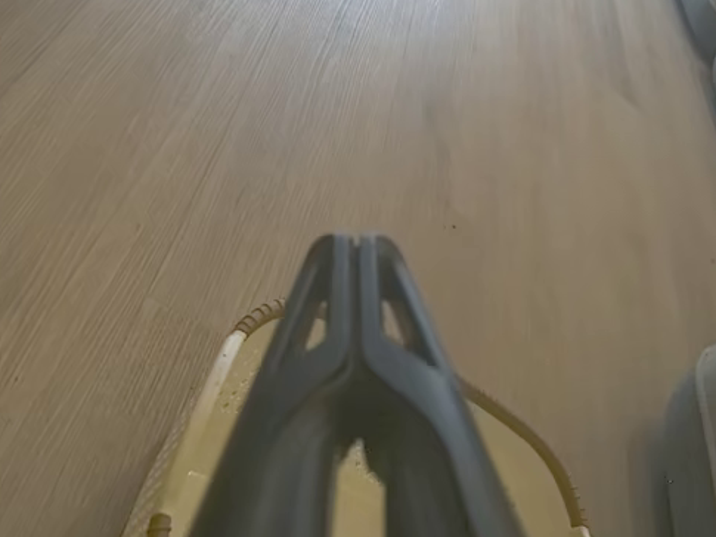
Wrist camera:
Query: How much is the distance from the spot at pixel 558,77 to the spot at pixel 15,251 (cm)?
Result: 102.5 centimeters
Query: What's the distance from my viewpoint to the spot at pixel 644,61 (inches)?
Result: 62.8 inches
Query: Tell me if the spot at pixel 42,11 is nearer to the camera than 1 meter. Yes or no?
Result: yes
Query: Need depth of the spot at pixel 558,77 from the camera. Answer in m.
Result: 1.299 meters
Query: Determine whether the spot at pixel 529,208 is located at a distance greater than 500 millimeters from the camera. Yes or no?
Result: yes
